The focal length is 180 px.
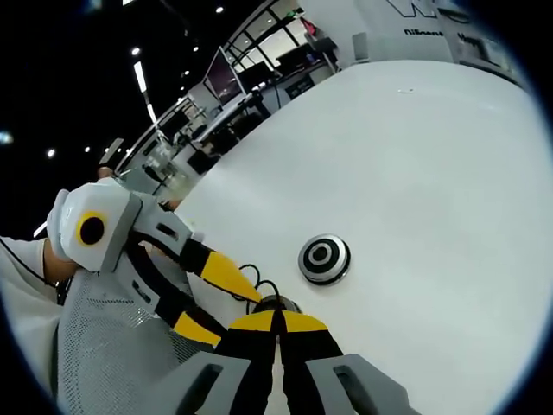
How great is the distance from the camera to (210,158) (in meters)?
2.994

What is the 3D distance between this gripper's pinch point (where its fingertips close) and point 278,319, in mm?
31

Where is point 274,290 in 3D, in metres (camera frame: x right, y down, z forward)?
(-0.005, 0.068, 0.170)

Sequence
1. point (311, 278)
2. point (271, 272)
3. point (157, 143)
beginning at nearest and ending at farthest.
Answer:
point (311, 278) < point (271, 272) < point (157, 143)

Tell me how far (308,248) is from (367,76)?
0.674m

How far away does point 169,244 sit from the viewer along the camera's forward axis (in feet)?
0.400

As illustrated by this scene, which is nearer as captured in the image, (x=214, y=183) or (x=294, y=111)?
(x=214, y=183)

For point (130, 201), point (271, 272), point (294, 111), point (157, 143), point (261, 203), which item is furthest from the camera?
point (157, 143)

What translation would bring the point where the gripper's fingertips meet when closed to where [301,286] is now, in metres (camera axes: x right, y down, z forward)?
(0.016, -0.002, 0.033)

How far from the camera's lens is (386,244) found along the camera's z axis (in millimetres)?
138

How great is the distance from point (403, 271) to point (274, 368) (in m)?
0.134

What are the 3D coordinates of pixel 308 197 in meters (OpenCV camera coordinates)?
(0.037, -0.029, 0.225)

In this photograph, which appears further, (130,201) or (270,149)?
(270,149)

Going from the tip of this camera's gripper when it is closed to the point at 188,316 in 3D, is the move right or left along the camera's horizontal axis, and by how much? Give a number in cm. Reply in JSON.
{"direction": "left", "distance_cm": 7.2}

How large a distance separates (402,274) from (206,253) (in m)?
0.151

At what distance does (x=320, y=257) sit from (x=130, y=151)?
5.236m

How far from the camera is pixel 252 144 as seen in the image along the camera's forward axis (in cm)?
47.6

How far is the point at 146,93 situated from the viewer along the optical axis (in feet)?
8.111

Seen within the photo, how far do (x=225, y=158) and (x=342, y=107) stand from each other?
375 mm

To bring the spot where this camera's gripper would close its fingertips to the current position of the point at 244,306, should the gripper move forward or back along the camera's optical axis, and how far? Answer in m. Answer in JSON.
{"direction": "forward", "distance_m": 0.050}

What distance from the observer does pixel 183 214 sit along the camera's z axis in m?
0.440

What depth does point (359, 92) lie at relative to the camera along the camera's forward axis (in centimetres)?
36.8

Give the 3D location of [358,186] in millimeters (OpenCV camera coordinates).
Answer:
(90, -39, 192)

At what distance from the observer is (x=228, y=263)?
124 millimetres

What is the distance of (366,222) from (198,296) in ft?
0.752

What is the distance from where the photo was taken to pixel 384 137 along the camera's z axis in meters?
0.218

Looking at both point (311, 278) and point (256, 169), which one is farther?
point (256, 169)
